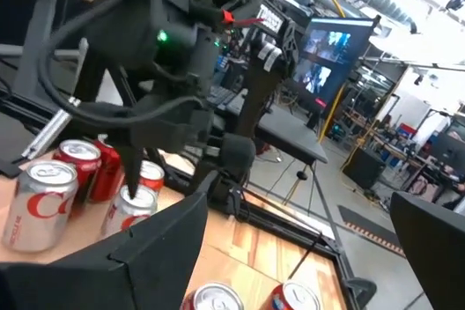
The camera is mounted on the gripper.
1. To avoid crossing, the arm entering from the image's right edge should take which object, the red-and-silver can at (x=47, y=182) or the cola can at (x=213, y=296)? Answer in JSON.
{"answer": "the cola can"}
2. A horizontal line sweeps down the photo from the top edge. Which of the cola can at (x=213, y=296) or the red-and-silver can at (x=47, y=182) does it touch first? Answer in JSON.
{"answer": "the red-and-silver can"}
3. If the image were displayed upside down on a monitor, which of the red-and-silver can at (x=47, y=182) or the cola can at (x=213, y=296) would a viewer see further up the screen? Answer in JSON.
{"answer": "the cola can"}
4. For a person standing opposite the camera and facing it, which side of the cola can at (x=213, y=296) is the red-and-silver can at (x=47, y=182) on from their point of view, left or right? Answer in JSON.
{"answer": "right"}
